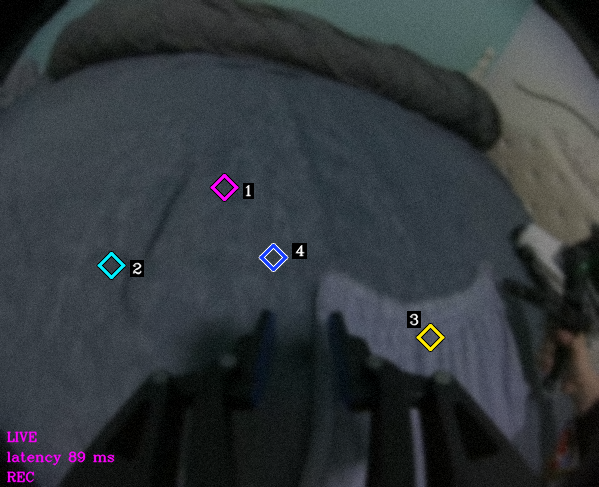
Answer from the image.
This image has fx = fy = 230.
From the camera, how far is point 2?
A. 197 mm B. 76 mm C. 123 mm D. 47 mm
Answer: C.
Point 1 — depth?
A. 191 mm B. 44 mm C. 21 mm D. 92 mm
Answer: A.
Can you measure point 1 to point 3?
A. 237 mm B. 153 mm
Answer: A.
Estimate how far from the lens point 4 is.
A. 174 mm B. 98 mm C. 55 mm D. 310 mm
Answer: A.
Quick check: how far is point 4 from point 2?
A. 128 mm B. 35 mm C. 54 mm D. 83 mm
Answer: A.
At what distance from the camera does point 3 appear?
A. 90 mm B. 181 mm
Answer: B.
